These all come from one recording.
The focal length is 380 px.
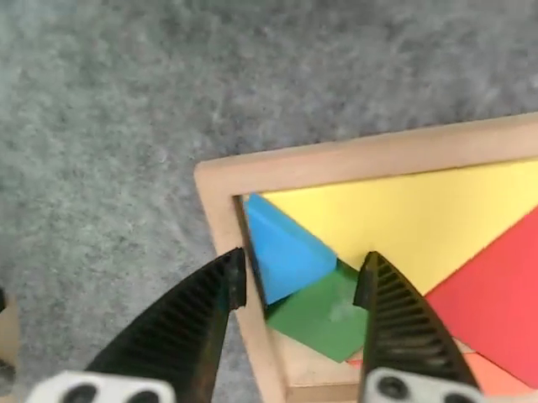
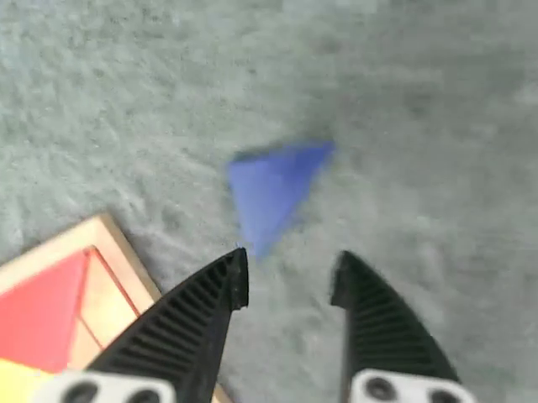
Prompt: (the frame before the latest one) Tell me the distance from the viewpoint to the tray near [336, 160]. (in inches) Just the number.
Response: 4.7

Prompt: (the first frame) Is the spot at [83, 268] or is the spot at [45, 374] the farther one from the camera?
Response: spot at [45, 374]

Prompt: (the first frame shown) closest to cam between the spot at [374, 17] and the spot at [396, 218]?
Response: spot at [374, 17]

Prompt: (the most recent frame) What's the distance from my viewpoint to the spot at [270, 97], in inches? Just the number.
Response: 6.5

